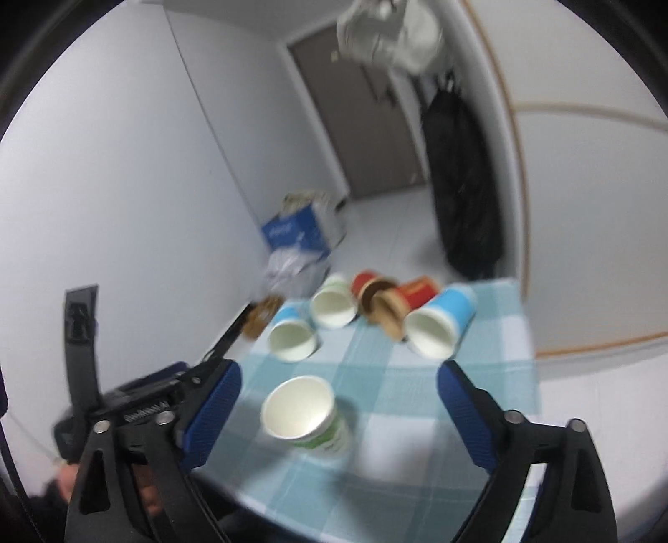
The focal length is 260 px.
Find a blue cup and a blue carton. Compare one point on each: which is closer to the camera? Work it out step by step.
Blue cup: pixel (451, 306), depth ≈ 28.6 cm
Blue carton: pixel (295, 230), depth ≈ 150.2 cm
Comparison: 28.6 < 150.2
Answer: blue cup
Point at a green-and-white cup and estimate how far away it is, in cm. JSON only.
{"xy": [300, 413], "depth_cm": 24.2}
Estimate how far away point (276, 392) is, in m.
0.242
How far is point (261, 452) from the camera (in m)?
0.266
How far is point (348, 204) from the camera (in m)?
2.727
